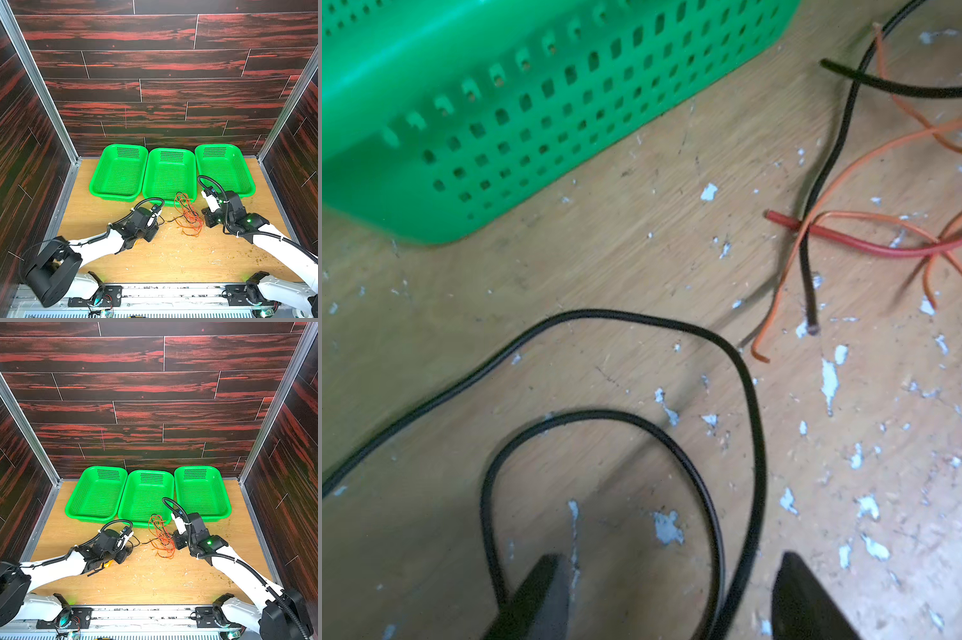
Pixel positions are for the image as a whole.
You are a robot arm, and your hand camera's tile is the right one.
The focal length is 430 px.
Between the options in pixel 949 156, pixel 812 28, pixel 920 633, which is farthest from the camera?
pixel 812 28

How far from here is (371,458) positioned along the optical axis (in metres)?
0.157

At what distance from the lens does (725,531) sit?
13.9 cm

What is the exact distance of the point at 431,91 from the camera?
0.270 feet

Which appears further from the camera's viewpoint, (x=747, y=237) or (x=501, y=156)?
(x=747, y=237)

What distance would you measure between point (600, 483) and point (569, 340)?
0.162ft

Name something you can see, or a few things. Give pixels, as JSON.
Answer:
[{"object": "black cable", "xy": [610, 312]}]

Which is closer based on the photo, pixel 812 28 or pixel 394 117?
pixel 394 117

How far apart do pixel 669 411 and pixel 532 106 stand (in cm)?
9.9

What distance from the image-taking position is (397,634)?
14.0 cm

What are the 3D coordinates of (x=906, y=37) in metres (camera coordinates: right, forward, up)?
(0.116, 0.185, 0.116)

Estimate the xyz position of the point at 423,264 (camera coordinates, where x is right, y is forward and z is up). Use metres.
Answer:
(-0.085, 0.176, 0.020)

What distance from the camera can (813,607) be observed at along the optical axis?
0.222 ft

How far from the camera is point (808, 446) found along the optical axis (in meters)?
0.143

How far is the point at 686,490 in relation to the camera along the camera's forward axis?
14.3 centimetres

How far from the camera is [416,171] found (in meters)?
0.122

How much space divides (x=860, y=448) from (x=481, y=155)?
0.494 feet
